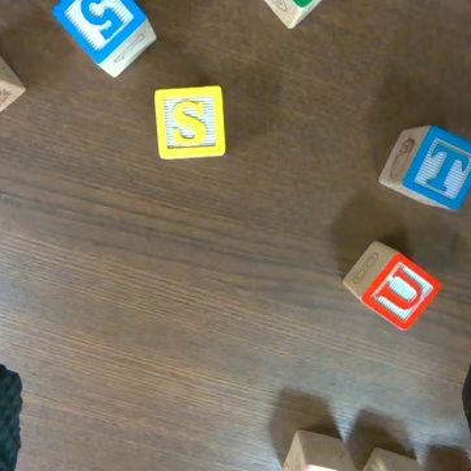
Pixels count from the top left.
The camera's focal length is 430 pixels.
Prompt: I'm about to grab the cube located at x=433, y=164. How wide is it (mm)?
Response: Around 40 millimeters

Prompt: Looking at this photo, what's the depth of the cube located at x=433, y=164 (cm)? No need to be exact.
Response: Around 20 centimeters

